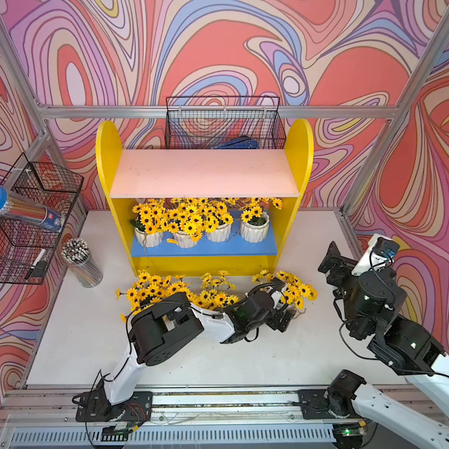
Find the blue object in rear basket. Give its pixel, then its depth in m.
(243, 143), 0.904 m
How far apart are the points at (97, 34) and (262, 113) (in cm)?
53.4
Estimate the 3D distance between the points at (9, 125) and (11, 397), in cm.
78.0
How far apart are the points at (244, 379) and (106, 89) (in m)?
0.986
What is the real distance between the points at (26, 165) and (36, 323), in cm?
50.6
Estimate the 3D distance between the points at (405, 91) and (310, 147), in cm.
51.0
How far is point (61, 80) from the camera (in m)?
0.849
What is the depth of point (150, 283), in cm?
80.8
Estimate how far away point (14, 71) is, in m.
0.787
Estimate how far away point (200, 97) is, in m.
0.904
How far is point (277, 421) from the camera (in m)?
0.732
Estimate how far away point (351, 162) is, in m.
1.087
